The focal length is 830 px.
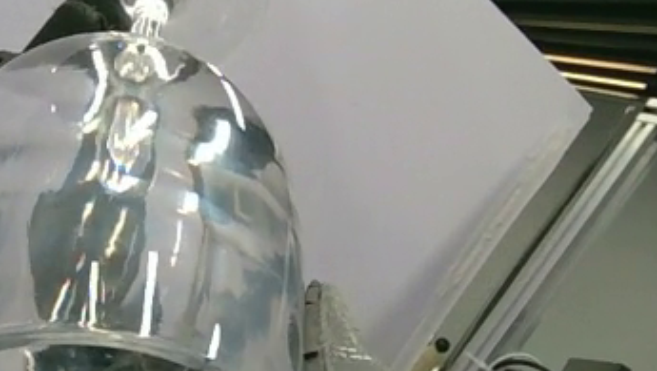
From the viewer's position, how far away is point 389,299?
92.1 centimetres

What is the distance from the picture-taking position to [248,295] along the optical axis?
5.16 inches

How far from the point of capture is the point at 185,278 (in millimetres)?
124

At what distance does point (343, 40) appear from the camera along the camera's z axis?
83.3 centimetres

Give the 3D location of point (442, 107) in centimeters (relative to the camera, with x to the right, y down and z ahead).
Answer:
(12.2, -8.4, 89.6)

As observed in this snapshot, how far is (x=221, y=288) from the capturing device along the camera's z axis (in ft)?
0.418

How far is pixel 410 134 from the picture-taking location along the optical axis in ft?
2.908

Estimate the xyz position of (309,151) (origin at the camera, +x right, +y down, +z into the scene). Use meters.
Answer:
(-0.020, -0.035, 0.843)

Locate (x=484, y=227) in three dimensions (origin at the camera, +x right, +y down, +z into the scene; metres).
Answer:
(0.178, 0.048, 0.954)

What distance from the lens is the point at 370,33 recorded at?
0.842 meters

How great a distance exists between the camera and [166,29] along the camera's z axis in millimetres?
251

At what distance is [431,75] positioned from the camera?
2.895ft
